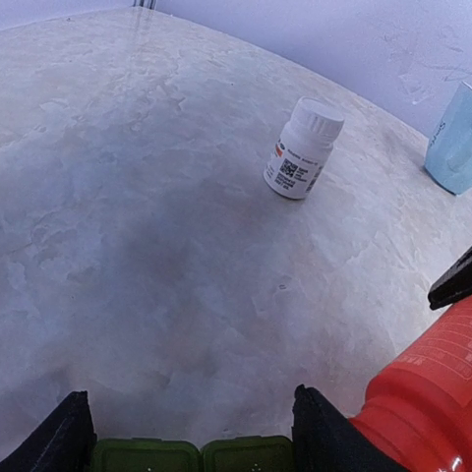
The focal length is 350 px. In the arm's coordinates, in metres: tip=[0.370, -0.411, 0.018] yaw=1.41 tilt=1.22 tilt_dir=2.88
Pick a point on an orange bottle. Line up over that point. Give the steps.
Orange bottle: pixel (431, 413)
Spot straight below the gripper: (179, 421)
Offset right in the image ≈ 0.046 m
Offset up in the image ≈ -0.017 m, after correcting for the viewing angle (in raw pixels, the point is above the landing spot)
Image right, in the arm's axes = (cos(yaw), sin(yaw)) = (cos(1.41), sin(1.41)) = (0.160, 0.987)
Image up, in the arm's axes = (-sin(yaw), cos(yaw)) = (-0.987, 0.160)
Move = offset right × image right + offset up × image up = 0.046 × (0.160, 0.987) + (-0.017) × (-0.987, 0.160) = (0.024, 0.043) m
Target = tip + move = (0.370, -0.411) + (0.024, 0.043) = (0.394, -0.368) m
Distance to move = √(0.024² + 0.043²) = 0.049 m
Lined up before moving (within 0.02 m)? 0.049 ≥ 0.02, so no
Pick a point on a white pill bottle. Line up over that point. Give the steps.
White pill bottle: pixel (304, 147)
Spot straight below the gripper: (179, 421)
Offset right in the image ≈ 0.063 m
Offset up in the image ≈ 0.137 m
Image right, in the arm's axes = (cos(yaw), sin(yaw)) = (cos(1.41), sin(1.41)) = (0.160, 0.987)
Image up, in the arm's axes = (-sin(yaw), cos(yaw)) = (-0.987, 0.160)
Move = offset right × image right + offset up × image up = 0.063 × (0.160, 0.987) + 0.137 × (-0.987, 0.160) = (-0.125, 0.084) m
Target = tip + move = (0.370, -0.411) + (-0.125, 0.084) = (0.245, -0.327) m
Distance to move = √((-0.125)² + 0.084²) = 0.151 m
Lined up before moving (within 0.02 m)? 0.151 ≥ 0.02, so no
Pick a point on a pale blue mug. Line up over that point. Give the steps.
Pale blue mug: pixel (466, 142)
Spot straight below the gripper: (179, 421)
Offset right in the image ≈ 0.274 m
Offset up in the image ≈ 0.216 m
Image right, in the arm's axes = (cos(yaw), sin(yaw)) = (cos(1.41), sin(1.41)) = (0.160, 0.987)
Image up, in the arm's axes = (-sin(yaw), cos(yaw)) = (-0.987, 0.160)
Move = offset right × image right + offset up × image up = 0.274 × (0.160, 0.987) + 0.216 × (-0.987, 0.160) = (-0.169, 0.305) m
Target = tip + move = (0.370, -0.411) + (-0.169, 0.305) = (0.201, -0.106) m
Distance to move = √((-0.169)² + 0.305²) = 0.349 m
Lined up before moving (within 0.02 m)? 0.349 ≥ 0.02, so no
